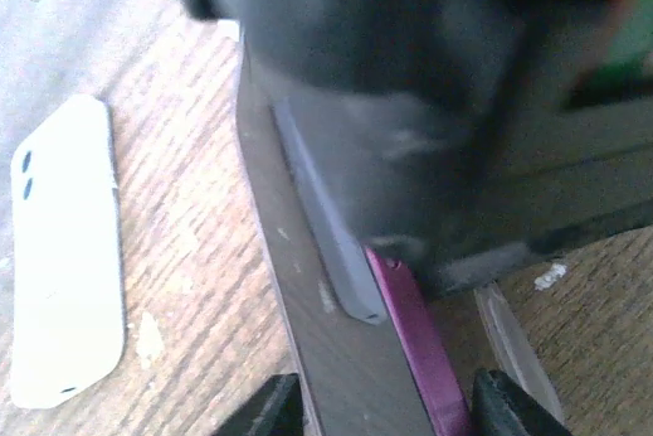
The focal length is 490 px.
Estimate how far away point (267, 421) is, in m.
0.072
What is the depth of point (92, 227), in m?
0.233
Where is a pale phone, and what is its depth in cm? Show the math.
Position in the image: (61, 257)
Edge pixels: (67, 100), (67, 400)
Size in the image = 400 - 100 = 300 px
True size ≈ 15.7 cm
Depth = focal length * true size / size in the image = 490 * 15.7 / 300 = 25.6 cm
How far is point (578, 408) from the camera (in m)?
0.115
